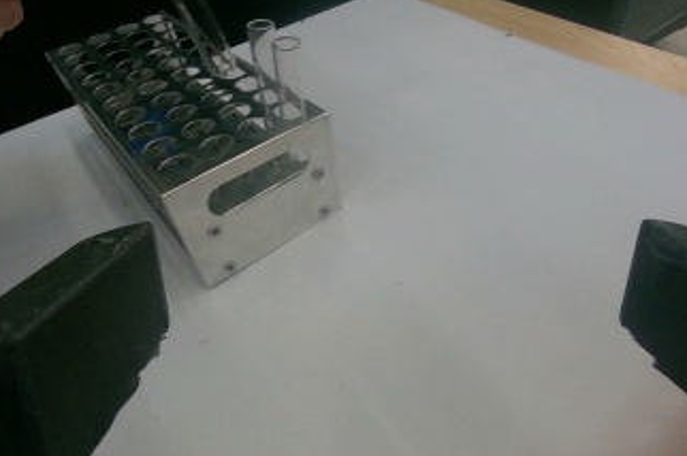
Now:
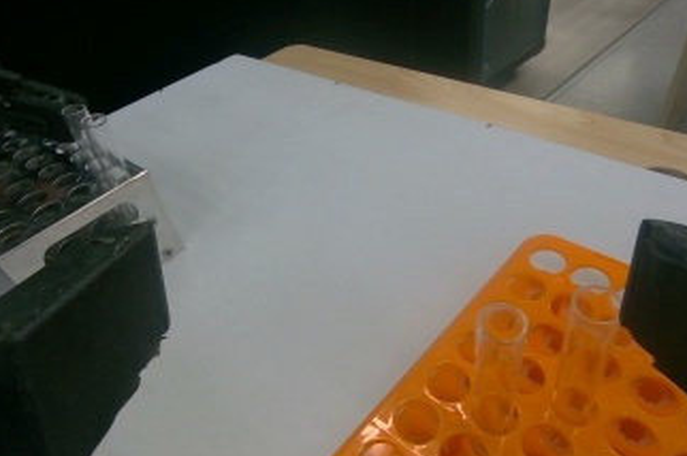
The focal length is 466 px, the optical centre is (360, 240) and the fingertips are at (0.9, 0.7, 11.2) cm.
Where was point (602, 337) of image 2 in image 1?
out of view
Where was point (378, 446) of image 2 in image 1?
out of view
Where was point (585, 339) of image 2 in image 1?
out of view
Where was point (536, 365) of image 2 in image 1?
out of view
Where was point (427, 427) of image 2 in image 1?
out of view
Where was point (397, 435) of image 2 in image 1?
out of view
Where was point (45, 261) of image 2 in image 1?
[208, 204]
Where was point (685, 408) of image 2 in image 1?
out of view
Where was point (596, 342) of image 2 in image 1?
out of view
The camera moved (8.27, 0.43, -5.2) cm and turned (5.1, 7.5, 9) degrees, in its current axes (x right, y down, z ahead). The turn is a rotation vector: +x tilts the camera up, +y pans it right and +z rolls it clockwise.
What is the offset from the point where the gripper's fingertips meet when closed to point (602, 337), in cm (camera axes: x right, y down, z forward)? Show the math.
Match in image 1: out of view, so can't triangulate
Depth ~ 14.2 cm
Right of the camera = (x - centre x) * depth / focal length = (602 - 360) * 14.2 / 466 = 7.4 cm
Down from the camera = (y - centre y) * depth / focal length = (337 - 240) * 14.2 / 466 = 3.0 cm
Offset = (right, down, depth) - fingertips = (7.4, 3.0, 14.2) - (0.9, 0.7, 11.2) = (6.5, 2.3, 3.0) cm
Between the fingers? no
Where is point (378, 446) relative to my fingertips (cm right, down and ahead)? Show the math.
Match in image 1: out of view, so can't triangulate
Depth ~ 18.3 cm
Right of the camera = (x - centre x) * depth / focal length = (378 - 360) * 18.3 / 466 = 0.7 cm
Down from the camera = (y - centre y) * depth / focal length = (446 - 240) * 18.3 / 466 = 8.1 cm
Offset = (right, down, depth) - fingertips = (0.7, 8.1, 18.3) - (0.9, 0.7, 11.2) = (-0.2, 7.4, 7.1) cm
Between the fingers? no
